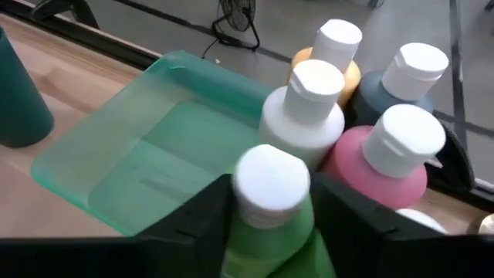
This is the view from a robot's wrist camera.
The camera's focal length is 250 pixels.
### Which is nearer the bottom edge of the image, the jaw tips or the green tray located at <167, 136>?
The jaw tips.

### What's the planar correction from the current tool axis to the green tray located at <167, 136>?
0.111 m to the left, 0.044 m down.

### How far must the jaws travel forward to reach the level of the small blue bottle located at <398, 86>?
0.057 m.

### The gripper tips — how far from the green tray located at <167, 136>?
0.216 m.

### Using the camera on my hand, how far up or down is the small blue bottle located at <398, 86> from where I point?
0.033 m up.

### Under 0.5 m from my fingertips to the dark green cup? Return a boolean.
True

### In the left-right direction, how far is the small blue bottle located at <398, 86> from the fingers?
0.078 m to the right.

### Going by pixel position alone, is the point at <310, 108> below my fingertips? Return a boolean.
False.

